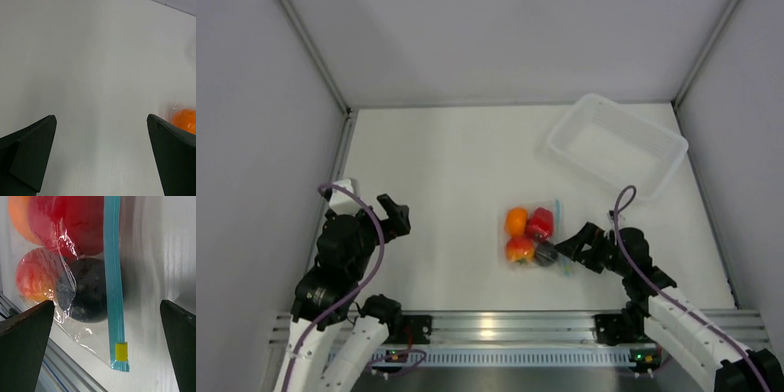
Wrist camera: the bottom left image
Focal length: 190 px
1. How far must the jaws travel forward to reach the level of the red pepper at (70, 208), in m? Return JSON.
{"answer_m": 0.062}
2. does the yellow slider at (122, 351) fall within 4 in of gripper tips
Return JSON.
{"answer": true}
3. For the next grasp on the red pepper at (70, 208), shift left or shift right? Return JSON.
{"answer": "left"}
